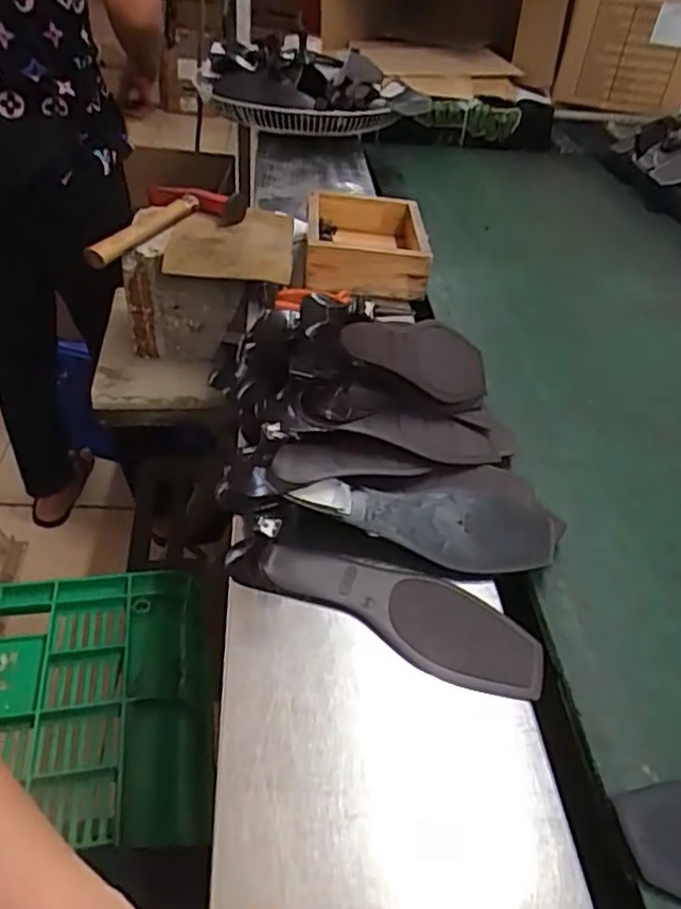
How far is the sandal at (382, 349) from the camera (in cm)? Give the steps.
Endpoints: (248, 338), (483, 367)
Physical size ≈ 20.4 cm
Apparent size = √((483 − 248)² + (367 − 338)²) = 237 px
Focal length ≈ 690 px
Distance from the camera = focal length × physical size ÷ apparent size = 690 × 20.4 ÷ 237 = 59.4 cm
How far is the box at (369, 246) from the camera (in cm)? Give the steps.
Endpoints: (306, 249), (431, 249)
Physical size ≈ 16.0 cm
Apparent size = 431 − 306 = 125 px
Distance from the camera = focal length × physical size ÷ apparent size = 690 × 16.0 ÷ 125 = 88.3 cm
